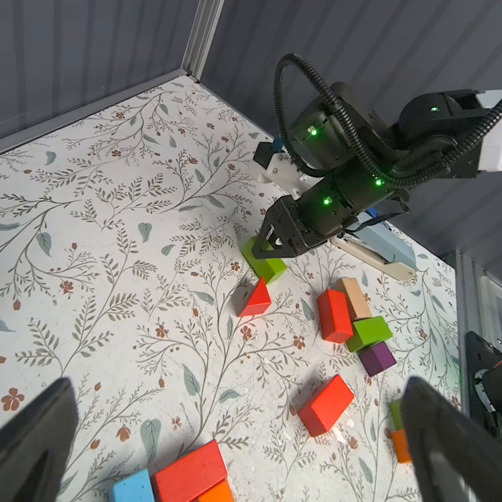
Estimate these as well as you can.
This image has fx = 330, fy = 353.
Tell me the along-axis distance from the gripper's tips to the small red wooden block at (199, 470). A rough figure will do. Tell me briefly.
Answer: Still 10 cm.
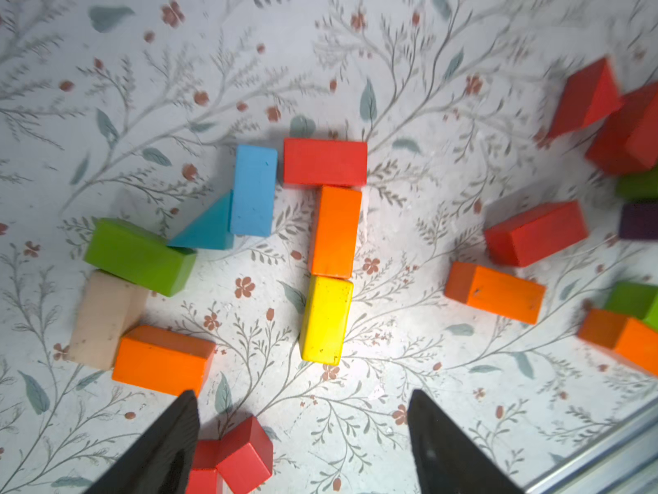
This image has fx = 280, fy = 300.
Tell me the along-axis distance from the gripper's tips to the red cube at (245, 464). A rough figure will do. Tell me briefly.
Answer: Still 5 cm.
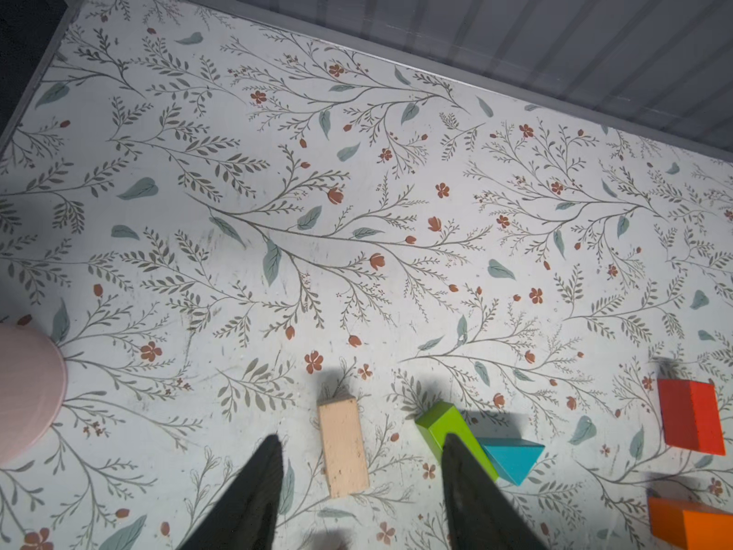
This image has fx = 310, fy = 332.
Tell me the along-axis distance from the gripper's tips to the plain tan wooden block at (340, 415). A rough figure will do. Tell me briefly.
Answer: Still 10 cm.
